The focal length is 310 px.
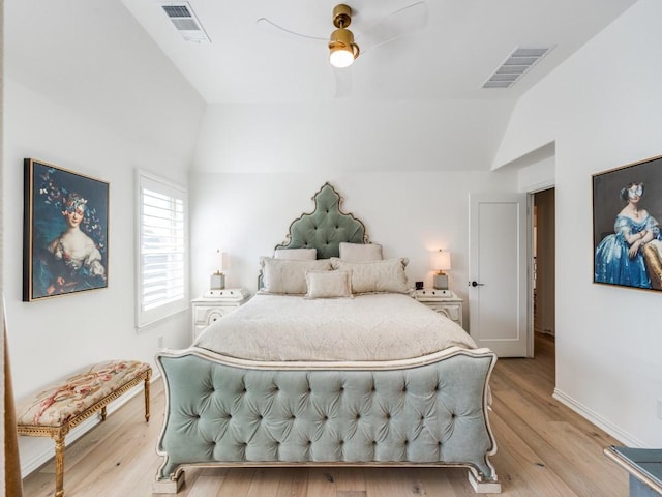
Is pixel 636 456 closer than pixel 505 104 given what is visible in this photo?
Yes

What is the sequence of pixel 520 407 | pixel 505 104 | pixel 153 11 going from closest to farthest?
pixel 153 11 → pixel 520 407 → pixel 505 104

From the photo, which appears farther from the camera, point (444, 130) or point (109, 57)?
point (444, 130)

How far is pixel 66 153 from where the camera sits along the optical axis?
2.22m

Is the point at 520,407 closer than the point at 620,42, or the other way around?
the point at 620,42

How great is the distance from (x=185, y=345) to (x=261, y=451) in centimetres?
255

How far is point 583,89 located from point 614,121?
45 cm

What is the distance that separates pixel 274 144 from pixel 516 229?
124 inches

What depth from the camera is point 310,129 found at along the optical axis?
12.1 ft

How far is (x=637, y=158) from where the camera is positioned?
7.00 ft

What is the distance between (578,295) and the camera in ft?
8.67

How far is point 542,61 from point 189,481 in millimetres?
4119

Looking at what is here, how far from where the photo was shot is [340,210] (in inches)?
161

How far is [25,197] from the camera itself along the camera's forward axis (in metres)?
1.90

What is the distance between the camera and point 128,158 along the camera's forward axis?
288 centimetres

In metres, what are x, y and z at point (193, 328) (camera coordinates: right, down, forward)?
(-1.60, 0.93, 3.66)

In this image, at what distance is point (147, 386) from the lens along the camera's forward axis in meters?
2.48

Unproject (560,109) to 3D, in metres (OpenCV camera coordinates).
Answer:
(2.04, -1.24, 2.81)

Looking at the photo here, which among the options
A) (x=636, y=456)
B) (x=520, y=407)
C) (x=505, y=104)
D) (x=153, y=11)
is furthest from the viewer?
(x=505, y=104)

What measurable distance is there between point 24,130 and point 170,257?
1.90m

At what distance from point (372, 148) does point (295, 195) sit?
114cm

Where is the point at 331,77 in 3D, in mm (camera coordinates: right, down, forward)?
(5, -1607, 2953)

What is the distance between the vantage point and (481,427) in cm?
176
